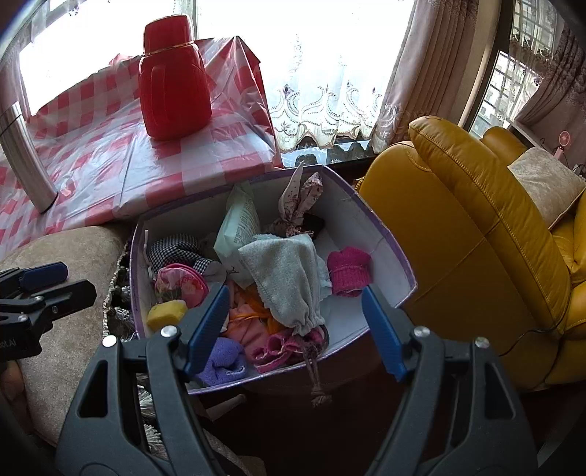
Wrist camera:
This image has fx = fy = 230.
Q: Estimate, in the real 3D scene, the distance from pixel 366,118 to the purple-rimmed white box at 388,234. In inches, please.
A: Around 43.9 in.
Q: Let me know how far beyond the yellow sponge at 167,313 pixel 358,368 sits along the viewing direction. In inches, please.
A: Just about 3.0 in.
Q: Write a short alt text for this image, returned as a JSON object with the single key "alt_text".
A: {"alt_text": "A robot gripper's view of an open bin full of crumpled cloths and small soft items, between a covered table and a mustard-yellow seat by a bright window."}
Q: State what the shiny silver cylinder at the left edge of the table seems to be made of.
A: Metal, likely stainless steel
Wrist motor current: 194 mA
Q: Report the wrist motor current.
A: 194 mA
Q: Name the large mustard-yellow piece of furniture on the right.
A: A sofa
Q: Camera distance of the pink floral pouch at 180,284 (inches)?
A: About 9.0 in from the camera.
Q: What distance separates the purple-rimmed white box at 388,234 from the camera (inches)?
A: The depth is 11.0 in.
